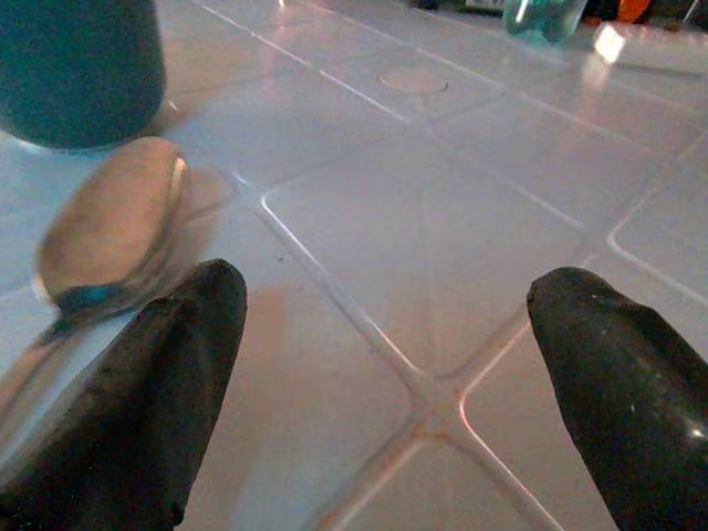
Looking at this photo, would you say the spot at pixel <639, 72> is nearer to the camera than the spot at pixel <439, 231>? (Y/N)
N.
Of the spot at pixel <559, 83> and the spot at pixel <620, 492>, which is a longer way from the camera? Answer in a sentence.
Between the spot at pixel <559, 83> and the spot at pixel <620, 492>, the greater distance from the camera belongs to the spot at pixel <559, 83>.
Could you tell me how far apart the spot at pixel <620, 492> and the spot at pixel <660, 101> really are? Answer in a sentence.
The spot at pixel <660, 101> lies at a distance from the spot at pixel <620, 492> of about 31.8 cm.
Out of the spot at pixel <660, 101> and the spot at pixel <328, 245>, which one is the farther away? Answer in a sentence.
Seen from the camera, of the spot at pixel <660, 101> and the spot at pixel <328, 245> the further one is the spot at pixel <660, 101>.
